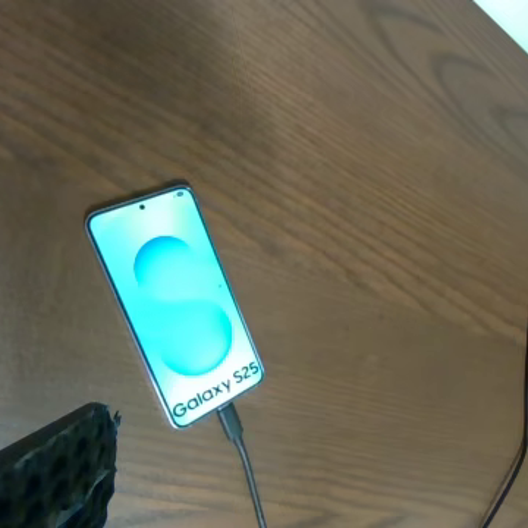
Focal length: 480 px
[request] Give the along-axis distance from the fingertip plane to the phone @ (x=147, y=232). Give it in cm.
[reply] The phone @ (x=147, y=232): 20.3 cm.
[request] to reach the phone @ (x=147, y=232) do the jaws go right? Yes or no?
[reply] no
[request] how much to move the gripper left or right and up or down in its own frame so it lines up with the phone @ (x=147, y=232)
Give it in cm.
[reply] You'd move 11.3 cm to the left and 4.0 cm down.
